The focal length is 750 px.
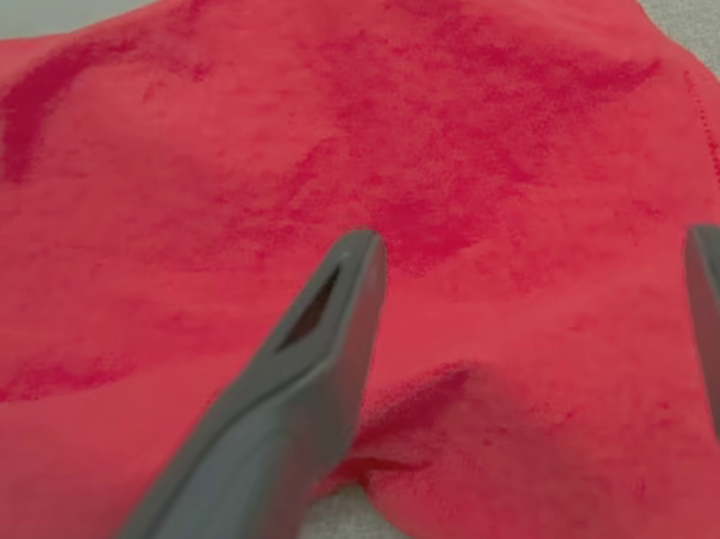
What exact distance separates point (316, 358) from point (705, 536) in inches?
3.53

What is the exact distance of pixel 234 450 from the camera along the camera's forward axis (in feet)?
0.252

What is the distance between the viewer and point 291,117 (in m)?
0.243

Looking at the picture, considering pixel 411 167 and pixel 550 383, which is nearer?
pixel 550 383

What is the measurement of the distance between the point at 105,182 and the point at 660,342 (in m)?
0.174

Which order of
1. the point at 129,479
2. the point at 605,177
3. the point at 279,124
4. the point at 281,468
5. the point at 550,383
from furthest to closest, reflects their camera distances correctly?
the point at 279,124 > the point at 605,177 > the point at 129,479 > the point at 550,383 > the point at 281,468

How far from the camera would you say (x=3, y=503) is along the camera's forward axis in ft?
0.625

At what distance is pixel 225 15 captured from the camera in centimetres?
26.9

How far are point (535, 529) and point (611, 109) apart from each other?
0.118m

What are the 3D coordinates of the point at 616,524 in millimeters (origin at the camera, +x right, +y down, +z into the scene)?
(47, 47, 136)

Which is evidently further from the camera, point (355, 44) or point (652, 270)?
point (355, 44)

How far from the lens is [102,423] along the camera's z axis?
7.44 inches

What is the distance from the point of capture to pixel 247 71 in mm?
258

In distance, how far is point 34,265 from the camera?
24.0 centimetres

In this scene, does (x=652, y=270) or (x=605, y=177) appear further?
(x=605, y=177)

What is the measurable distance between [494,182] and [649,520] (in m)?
0.106

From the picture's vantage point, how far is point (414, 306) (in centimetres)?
20.0

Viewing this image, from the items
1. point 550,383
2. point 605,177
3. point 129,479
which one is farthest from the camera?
point 605,177

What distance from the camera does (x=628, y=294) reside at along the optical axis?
16.1cm

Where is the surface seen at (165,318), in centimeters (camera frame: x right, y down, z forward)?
(-5.3, 1.3, 22.6)

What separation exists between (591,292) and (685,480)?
0.046 metres

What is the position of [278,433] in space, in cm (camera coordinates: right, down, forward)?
(-0.8, 1.6, 7.9)

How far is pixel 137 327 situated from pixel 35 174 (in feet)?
0.214
